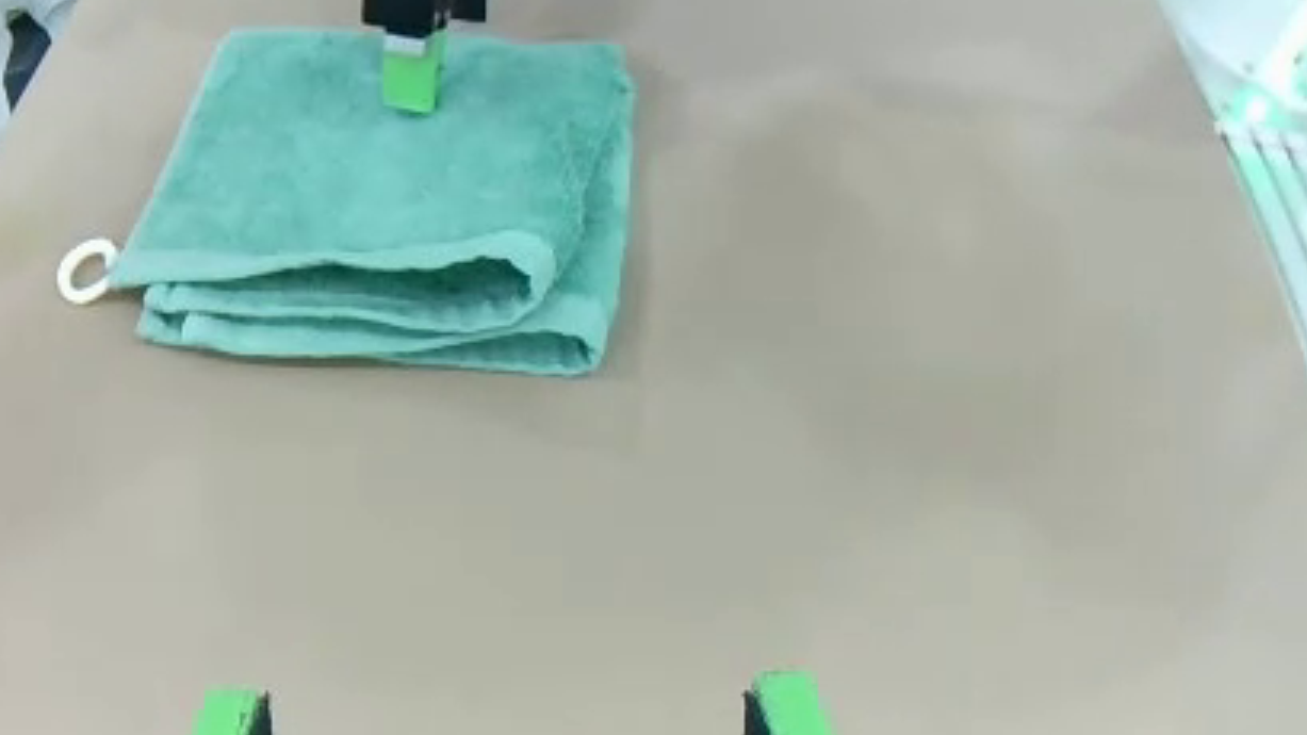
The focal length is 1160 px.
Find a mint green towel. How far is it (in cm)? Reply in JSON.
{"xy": [324, 225], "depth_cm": 44.8}
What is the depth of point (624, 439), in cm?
40.2
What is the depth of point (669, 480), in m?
0.393
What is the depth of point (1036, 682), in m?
0.347
